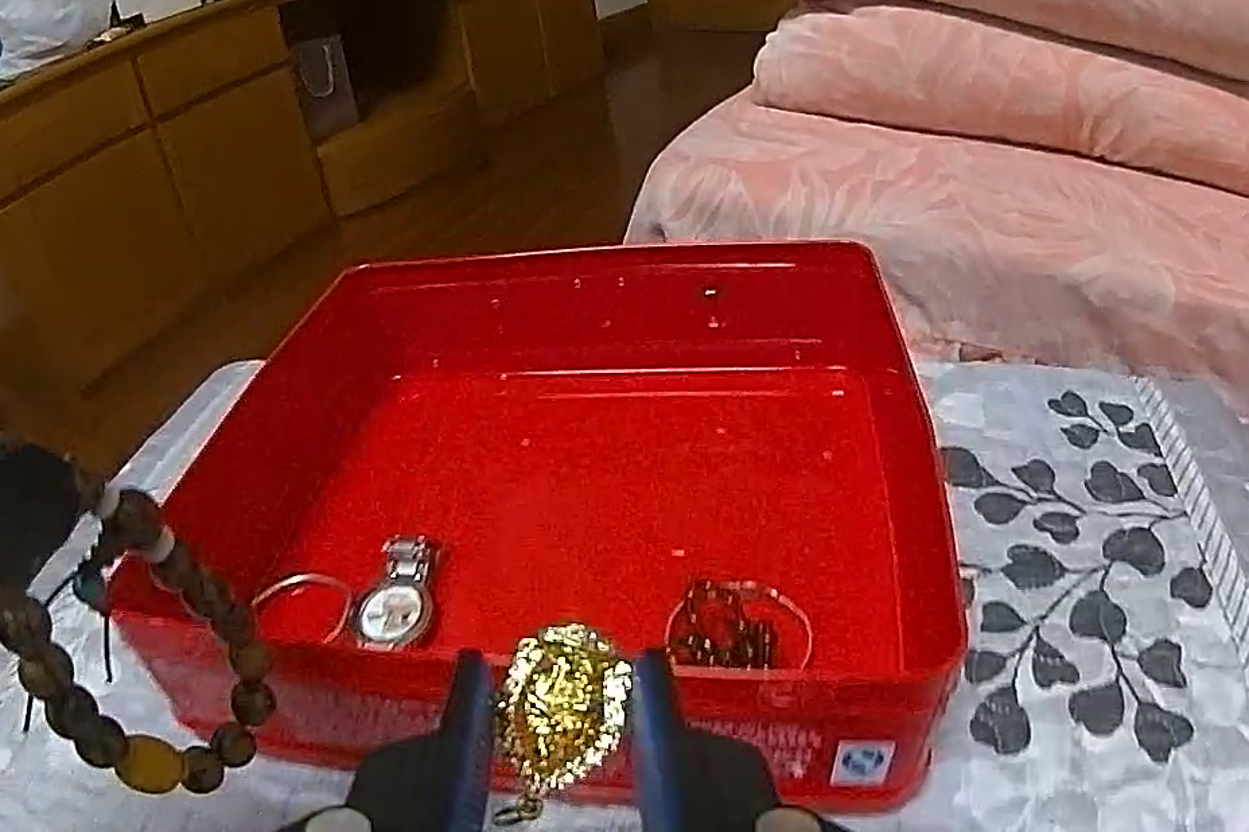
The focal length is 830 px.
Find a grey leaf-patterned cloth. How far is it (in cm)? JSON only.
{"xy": [1152, 726], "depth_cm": 20.6}
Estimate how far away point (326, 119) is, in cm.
177.5
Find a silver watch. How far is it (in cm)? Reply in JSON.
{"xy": [397, 611], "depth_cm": 28.6}
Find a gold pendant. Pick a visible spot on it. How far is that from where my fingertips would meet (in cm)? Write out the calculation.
Where the fingertips would meet: at (569, 704), depth: about 12.9 cm
Gold pendant: at (561, 696), depth: about 11.9 cm
Ahead = object depth - fingertip depth = 11.9 - 12.9 = -1.0 cm
Right of the fingertips: about -0.1 cm
Down from the fingertips: about -0.4 cm
Distance = sqrt(ahead^2 + right^2 + down^2) = sqrt((-1.0)^2 + (-0.1)^2 + (-0.4)^2) = 1.1 cm
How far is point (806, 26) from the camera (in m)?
0.778
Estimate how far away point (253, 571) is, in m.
0.307
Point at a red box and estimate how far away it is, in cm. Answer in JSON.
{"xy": [599, 428], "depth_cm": 36.8}
